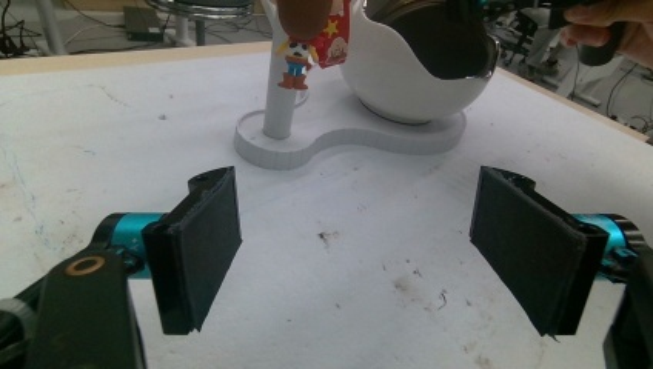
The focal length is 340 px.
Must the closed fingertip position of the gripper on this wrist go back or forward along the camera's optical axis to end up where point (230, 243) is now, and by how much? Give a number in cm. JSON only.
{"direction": "back", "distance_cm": 1.8}

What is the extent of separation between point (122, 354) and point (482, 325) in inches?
6.96

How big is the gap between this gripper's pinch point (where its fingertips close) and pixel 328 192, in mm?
113

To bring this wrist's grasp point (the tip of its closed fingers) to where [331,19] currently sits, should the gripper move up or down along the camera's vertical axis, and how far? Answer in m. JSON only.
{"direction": "up", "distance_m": 0.103}

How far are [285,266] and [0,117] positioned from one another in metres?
0.211

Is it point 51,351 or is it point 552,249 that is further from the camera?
point 552,249

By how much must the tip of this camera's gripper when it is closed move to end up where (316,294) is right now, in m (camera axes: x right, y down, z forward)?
(-0.015, 0.047, 0.053)

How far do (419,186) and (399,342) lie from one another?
0.128m

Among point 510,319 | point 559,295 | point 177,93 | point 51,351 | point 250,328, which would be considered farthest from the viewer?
point 177,93

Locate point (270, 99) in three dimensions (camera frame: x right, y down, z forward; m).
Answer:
(-0.038, -0.058, 0.226)

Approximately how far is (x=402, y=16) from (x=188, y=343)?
0.828ft

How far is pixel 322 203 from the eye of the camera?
0.217 meters

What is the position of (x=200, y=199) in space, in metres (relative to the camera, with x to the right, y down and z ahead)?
(-0.030, 0.003, 0.081)

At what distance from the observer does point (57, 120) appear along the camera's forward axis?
0.224 m

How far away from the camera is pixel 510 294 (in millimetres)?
193

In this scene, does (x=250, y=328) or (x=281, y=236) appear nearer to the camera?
(x=250, y=328)

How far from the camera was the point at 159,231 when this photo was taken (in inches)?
2.67

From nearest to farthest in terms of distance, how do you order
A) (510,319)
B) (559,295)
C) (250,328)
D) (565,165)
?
(559,295) → (250,328) → (510,319) → (565,165)

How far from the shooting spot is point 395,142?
0.280 metres

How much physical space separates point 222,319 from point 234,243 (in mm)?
66

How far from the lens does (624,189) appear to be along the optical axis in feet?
1.073

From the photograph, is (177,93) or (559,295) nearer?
(559,295)

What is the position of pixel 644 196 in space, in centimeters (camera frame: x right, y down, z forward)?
(31.3, 1.1, 32.7)

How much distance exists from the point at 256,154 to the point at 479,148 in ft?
0.726

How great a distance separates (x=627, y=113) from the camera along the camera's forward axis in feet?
8.224

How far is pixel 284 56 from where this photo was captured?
0.567 feet

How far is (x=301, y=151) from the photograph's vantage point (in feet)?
0.775
